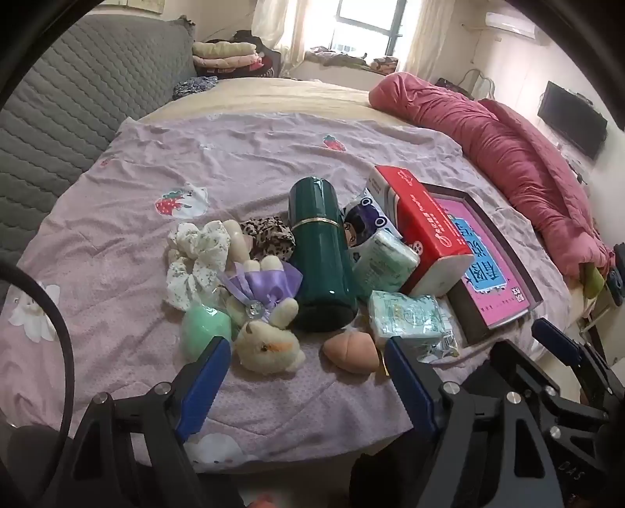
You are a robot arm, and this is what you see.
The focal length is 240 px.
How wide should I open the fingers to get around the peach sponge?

4.3 centimetres

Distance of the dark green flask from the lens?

22.3 centimetres

